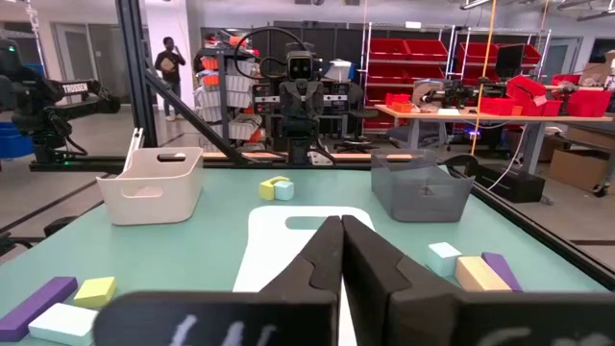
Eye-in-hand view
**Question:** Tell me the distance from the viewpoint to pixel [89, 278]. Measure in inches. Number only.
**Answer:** 14.1

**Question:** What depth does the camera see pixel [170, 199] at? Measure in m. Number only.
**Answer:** 0.473

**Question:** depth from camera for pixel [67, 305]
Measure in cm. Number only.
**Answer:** 29.9

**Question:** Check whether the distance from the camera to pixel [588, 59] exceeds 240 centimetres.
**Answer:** Yes

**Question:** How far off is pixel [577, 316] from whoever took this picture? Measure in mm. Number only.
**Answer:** 35

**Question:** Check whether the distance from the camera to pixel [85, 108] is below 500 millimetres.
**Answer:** No

